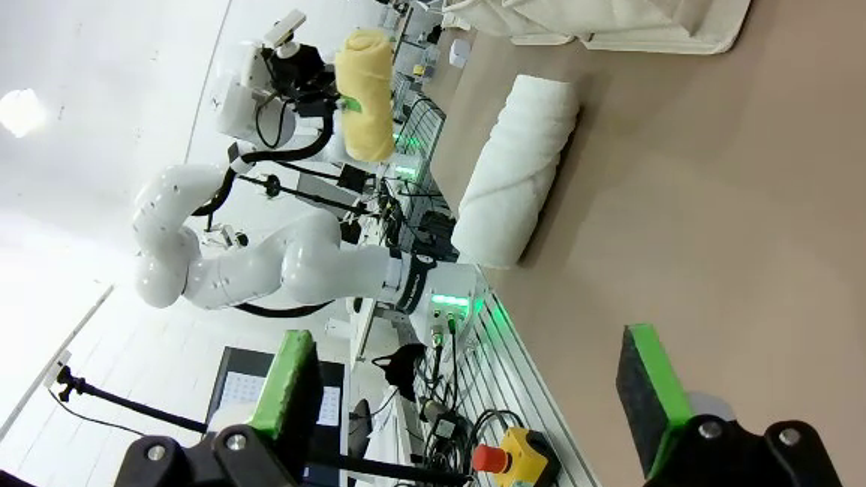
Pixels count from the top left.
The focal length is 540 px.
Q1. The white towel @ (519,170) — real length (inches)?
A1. Around 8.4 inches, longest side.

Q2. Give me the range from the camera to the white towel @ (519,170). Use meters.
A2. Around 0.562 meters.

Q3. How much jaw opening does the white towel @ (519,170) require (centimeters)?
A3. It measures about 8.5 centimeters.

